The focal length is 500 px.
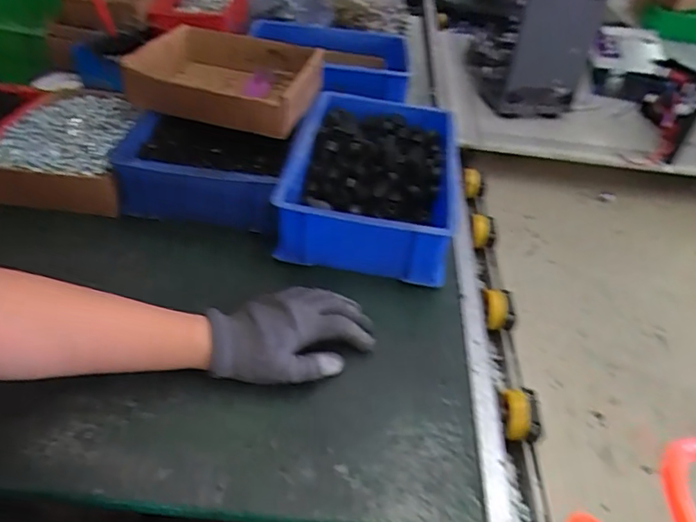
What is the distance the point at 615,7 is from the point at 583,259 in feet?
4.326

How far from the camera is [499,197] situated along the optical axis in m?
0.813

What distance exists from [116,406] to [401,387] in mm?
249

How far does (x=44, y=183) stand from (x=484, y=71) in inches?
32.36

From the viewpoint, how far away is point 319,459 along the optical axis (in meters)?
0.416

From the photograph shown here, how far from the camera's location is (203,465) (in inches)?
15.85

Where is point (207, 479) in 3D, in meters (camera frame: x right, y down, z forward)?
(-0.108, 0.169, 0.394)

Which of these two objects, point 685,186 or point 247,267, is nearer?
point 247,267

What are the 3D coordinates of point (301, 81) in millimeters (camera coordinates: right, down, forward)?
(-62, -238, 671)

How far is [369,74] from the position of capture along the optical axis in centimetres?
83.7

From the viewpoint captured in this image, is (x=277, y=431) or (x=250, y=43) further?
(x=250, y=43)

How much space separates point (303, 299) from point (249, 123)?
25.5cm

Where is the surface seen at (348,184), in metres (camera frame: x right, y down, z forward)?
(0.001, -0.097, 0.639)

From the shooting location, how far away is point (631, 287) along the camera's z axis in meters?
0.748

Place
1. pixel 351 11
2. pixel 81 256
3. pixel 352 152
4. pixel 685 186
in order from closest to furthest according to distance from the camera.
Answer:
1. pixel 81 256
2. pixel 352 152
3. pixel 685 186
4. pixel 351 11

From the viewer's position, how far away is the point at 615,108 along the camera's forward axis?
1.011m

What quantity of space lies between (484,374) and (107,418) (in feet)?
1.118

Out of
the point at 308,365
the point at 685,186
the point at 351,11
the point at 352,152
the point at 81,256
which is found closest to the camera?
the point at 308,365

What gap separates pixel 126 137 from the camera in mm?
643

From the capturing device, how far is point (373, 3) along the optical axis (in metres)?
1.038

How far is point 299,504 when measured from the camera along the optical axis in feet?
1.275

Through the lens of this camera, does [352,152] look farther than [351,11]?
No

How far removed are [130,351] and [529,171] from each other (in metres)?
0.708
